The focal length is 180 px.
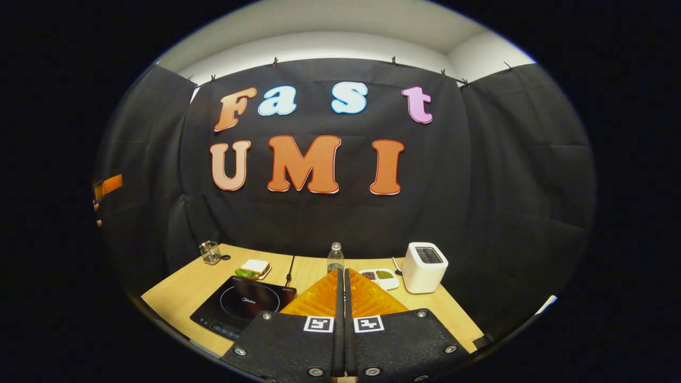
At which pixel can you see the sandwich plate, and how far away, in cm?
(253, 268), 54.1 cm

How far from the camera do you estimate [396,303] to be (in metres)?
0.08

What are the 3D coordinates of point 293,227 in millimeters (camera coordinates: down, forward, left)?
(182, 826, 239)

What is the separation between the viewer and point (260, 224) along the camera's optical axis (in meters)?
0.82

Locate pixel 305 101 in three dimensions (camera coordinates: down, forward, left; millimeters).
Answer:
(-550, 734, 182)

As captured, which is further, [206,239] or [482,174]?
[206,239]

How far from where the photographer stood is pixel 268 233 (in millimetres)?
830

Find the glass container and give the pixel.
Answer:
(210, 253)

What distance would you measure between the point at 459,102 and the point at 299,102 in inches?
38.02

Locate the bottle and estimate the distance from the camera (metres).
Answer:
(335, 259), 0.509 metres

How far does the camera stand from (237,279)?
0.45 metres

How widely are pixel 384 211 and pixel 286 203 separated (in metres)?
0.49

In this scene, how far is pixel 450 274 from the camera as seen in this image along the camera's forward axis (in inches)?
29.41

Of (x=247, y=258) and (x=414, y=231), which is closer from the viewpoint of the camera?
(x=247, y=258)

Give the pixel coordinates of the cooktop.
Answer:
(245,306)

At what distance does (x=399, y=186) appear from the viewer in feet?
2.65

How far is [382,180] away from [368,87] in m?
0.57

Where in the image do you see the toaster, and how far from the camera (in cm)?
(424,267), 44.6 cm

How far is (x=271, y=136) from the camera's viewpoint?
75.4 cm

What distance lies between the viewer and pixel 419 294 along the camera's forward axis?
1.504 ft

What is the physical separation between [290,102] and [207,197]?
795 mm

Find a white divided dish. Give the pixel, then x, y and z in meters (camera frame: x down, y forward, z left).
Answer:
(379, 276), at (0.360, 0.584, -0.148)
